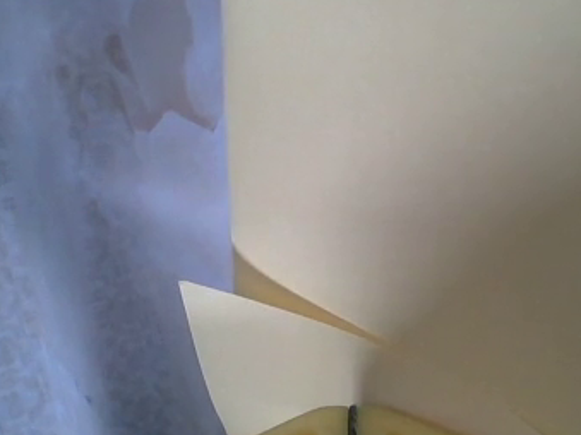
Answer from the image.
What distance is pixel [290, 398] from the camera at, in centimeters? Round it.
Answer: Around 11 centimeters.
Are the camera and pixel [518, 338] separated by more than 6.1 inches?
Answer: No.
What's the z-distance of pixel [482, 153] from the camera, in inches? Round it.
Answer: Around 3 inches.
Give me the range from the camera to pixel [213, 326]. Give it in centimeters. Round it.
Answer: Around 12 centimeters.
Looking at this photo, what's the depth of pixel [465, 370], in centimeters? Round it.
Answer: Around 8 centimeters.
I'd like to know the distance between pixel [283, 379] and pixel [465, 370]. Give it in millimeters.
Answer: Around 38 millimeters.
